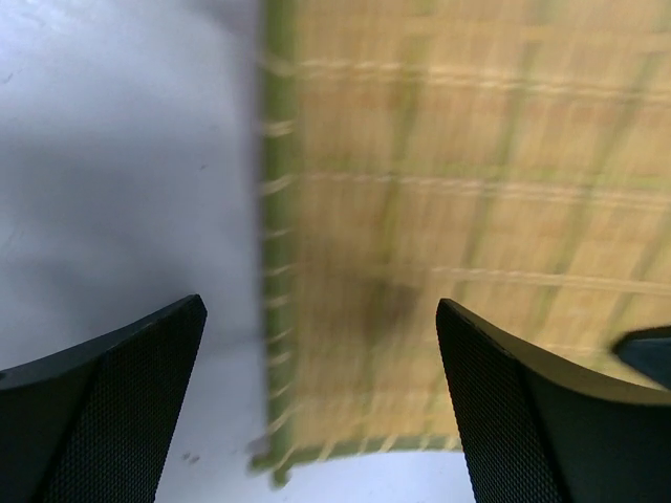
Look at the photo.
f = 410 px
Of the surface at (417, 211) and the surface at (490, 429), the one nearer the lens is the surface at (490, 429).
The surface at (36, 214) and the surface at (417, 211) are 12 centimeters apart.
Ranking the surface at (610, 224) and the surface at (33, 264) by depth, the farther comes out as the surface at (610, 224).
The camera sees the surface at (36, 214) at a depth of 11 centimeters.
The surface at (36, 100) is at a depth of 10 centimeters.
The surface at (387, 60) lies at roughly 13 centimeters from the camera.
